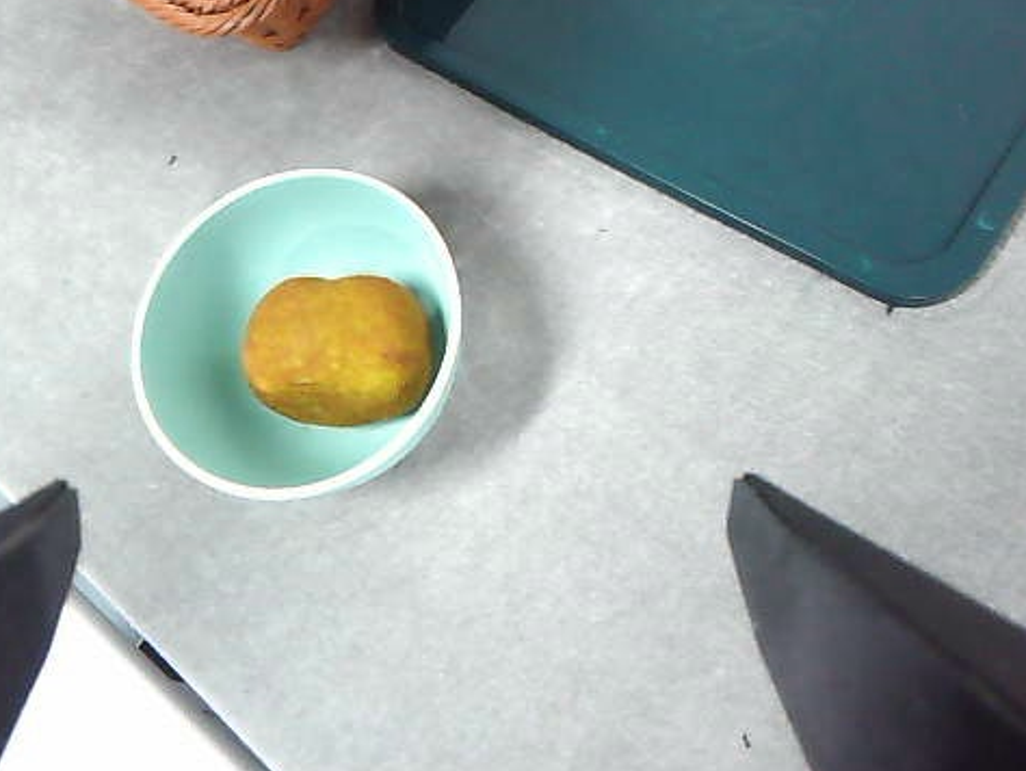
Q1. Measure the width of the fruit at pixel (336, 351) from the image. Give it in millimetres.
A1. 68

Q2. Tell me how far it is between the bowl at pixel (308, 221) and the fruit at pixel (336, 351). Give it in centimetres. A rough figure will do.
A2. 7

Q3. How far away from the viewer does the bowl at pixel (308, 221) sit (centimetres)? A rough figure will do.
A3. 39

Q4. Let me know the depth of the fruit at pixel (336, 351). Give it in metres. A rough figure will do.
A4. 0.34

